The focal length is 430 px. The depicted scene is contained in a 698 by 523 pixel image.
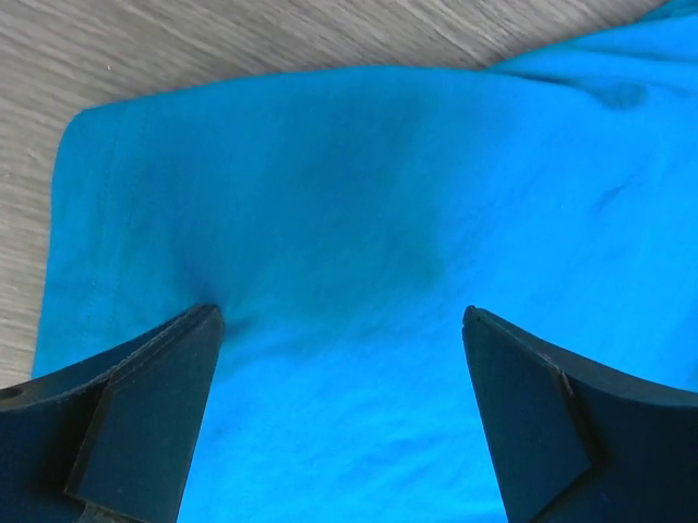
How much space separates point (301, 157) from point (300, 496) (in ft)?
0.50

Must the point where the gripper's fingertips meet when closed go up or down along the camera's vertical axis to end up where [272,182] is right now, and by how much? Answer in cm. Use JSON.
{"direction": "up", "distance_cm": 4.5}

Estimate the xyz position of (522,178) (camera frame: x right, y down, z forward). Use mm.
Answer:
(67, -33, 166)

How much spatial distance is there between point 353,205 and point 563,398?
9.3 cm

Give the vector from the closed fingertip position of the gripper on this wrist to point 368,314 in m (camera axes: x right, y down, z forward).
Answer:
(0.010, 0.001, 0.018)

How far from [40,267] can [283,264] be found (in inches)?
2.95

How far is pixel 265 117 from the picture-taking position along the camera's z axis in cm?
13.4

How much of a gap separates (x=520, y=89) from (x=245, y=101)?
0.10 m

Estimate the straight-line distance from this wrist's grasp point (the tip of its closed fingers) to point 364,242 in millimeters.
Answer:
29

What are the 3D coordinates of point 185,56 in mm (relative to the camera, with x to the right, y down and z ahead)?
(-48, -60, 123)

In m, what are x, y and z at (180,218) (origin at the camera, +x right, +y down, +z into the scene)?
(-0.055, -0.015, 0.137)

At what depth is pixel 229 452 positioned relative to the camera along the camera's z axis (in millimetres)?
174

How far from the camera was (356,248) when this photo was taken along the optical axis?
0.16 meters

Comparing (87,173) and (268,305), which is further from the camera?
(268,305)

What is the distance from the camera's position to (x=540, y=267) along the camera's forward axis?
185 mm

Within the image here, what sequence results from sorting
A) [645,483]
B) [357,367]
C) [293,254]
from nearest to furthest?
[645,483]
[293,254]
[357,367]

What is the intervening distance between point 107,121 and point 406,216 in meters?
0.10

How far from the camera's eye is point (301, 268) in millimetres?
154

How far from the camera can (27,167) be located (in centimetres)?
12.1

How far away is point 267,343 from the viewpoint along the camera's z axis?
0.16m

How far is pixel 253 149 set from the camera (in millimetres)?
136

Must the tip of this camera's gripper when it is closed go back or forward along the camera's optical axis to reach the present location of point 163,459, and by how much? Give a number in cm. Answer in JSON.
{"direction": "back", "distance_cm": 4.6}

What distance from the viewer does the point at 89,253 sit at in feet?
0.44

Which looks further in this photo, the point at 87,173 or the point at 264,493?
the point at 264,493

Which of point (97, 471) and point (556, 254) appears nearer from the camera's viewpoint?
point (97, 471)

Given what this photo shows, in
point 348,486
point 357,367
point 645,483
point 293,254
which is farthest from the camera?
point 348,486

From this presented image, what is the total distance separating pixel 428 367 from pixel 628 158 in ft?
0.40
